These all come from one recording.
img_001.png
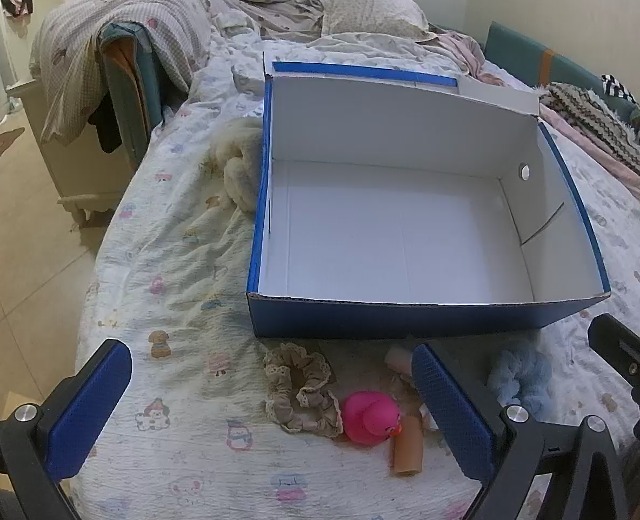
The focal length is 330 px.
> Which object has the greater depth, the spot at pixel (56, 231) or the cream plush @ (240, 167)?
The spot at pixel (56, 231)
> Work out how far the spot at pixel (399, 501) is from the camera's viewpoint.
20.5 cm
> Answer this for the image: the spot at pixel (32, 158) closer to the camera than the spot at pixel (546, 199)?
No
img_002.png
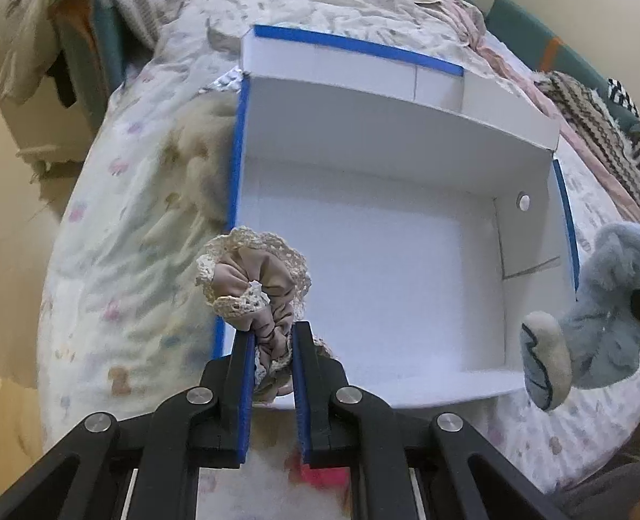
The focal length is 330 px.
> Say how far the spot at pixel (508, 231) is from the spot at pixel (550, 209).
7.7 cm
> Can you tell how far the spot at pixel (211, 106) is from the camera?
32.7 cm
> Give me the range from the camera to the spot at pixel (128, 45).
39.6 cm
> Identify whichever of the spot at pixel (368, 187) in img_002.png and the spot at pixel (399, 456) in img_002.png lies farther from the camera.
The spot at pixel (368, 187) in img_002.png
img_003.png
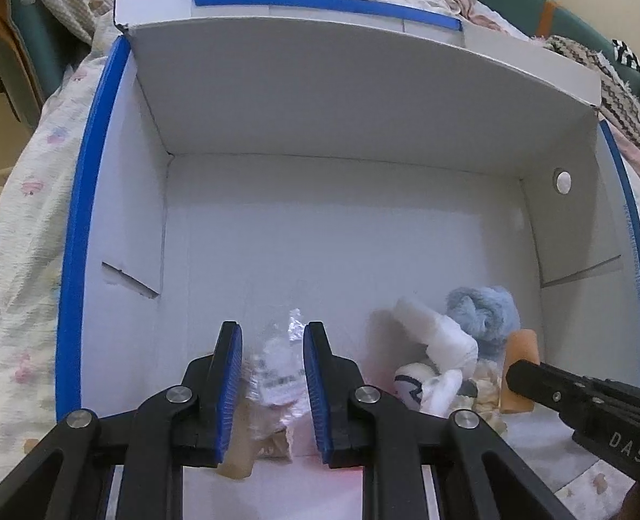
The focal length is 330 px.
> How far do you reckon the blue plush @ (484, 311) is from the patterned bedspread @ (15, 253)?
35.5 cm
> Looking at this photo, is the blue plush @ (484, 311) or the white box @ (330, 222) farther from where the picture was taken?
The white box
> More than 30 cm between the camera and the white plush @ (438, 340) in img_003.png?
No
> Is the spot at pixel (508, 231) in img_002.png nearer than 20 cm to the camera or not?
No
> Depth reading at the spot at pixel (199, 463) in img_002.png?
6.5 cm
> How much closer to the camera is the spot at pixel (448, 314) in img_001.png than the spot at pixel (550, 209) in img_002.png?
7.5 cm
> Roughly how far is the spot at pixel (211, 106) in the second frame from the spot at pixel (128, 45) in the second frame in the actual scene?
27.1 cm
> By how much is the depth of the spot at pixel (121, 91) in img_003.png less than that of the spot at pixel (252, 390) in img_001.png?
13.9 cm
